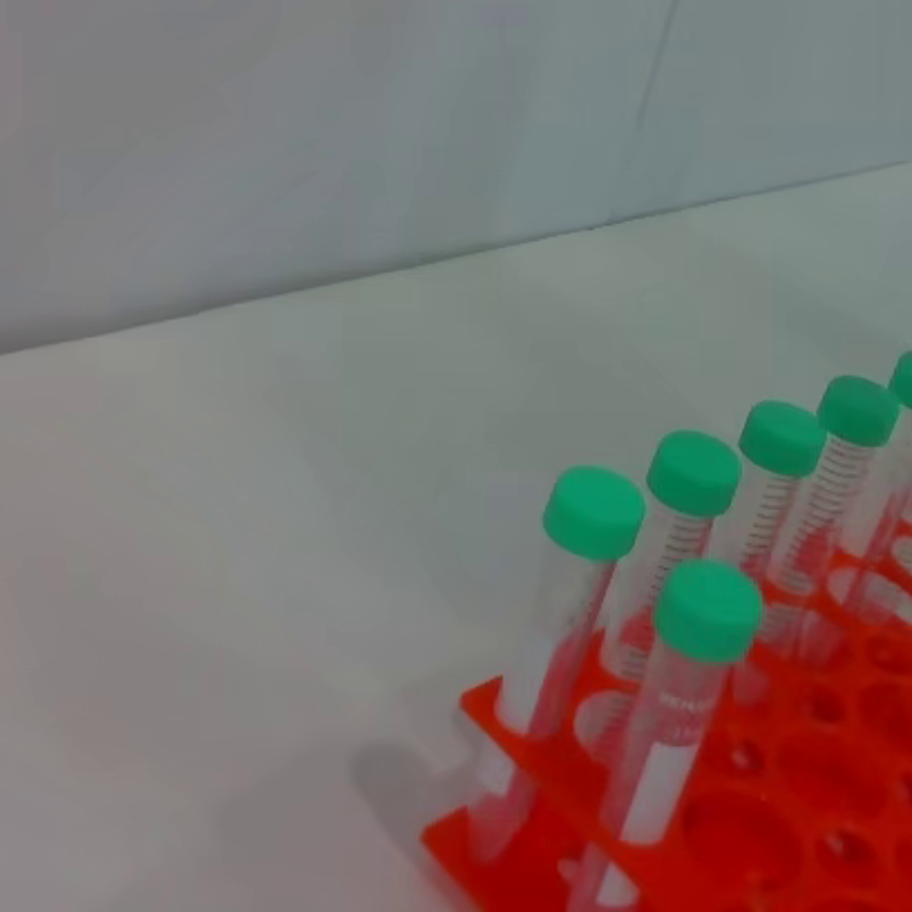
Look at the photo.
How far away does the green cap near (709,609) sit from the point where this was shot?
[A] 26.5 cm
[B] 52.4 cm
[A] 26.5 cm
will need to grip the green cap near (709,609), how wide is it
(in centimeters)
1.9 cm
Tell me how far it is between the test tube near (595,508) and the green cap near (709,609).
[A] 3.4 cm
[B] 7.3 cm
[A] 3.4 cm
